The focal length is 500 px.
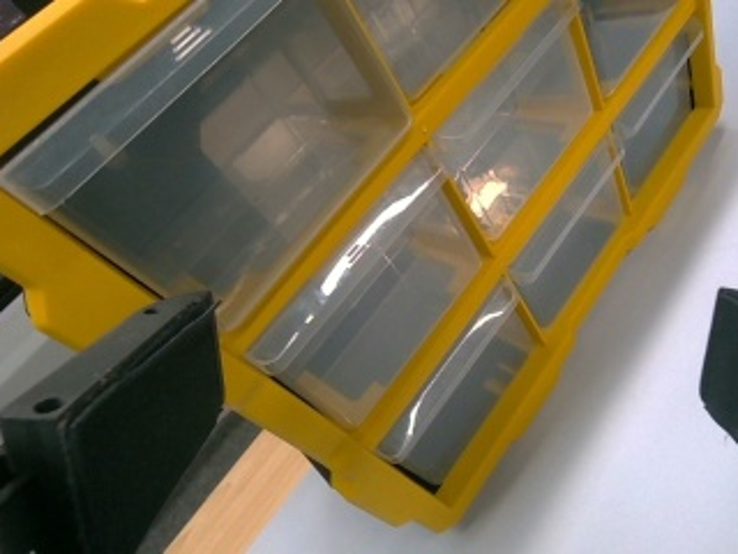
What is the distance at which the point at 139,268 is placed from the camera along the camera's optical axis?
15.9 cm

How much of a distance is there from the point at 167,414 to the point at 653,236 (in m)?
0.378

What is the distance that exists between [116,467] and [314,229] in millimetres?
135

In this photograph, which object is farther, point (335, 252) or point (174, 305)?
point (335, 252)

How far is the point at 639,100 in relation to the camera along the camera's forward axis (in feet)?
1.010

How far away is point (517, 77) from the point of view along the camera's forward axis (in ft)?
0.761

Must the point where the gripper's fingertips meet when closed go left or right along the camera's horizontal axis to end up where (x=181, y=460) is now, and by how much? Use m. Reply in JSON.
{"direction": "left", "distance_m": 0.048}

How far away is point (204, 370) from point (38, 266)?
8.2 centimetres

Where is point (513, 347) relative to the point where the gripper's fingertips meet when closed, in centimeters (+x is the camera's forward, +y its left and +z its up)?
(19.8, -7.3, -3.7)

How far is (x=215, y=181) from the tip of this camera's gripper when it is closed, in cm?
9.6

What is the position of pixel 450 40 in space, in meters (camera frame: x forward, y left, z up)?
(0.216, -0.036, 0.104)

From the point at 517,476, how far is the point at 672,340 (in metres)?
0.132

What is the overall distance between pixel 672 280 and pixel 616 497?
0.153 meters

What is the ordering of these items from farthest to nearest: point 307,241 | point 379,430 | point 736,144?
point 736,144
point 379,430
point 307,241

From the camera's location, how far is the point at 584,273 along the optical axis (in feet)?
1.115

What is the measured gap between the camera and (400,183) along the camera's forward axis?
211 mm

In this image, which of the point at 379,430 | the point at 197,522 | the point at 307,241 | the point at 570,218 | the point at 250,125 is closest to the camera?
the point at 250,125

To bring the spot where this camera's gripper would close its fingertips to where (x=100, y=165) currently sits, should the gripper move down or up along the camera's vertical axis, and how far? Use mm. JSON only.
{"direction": "up", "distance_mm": 36}

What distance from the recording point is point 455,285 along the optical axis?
0.259m

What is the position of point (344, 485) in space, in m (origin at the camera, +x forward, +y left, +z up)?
(0.239, 0.011, -0.099)

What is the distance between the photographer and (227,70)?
0.160 meters

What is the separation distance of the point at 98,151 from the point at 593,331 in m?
0.315

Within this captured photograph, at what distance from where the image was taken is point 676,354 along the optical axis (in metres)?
0.300

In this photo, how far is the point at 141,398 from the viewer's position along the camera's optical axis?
7.0 centimetres

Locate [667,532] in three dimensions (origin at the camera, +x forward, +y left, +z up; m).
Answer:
(0.249, -0.157, -0.134)

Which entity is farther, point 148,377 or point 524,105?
point 524,105

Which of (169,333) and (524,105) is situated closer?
(169,333)
